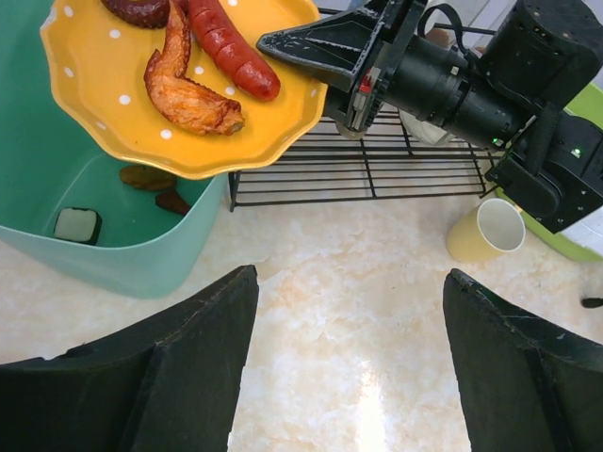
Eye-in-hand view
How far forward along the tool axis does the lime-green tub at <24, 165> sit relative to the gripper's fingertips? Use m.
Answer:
0.236m.
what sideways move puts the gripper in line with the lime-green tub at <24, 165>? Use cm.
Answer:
Left by 33.5cm.
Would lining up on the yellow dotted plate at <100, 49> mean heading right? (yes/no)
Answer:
No.
